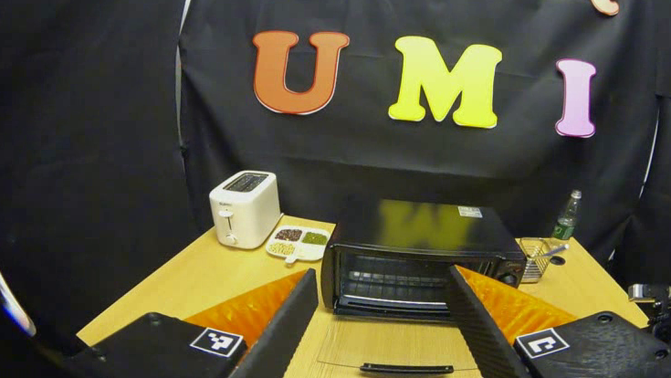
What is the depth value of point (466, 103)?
Roughly 768 mm

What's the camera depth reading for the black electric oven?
Roughly 419 mm

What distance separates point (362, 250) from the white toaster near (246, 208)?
Roughly 319 mm

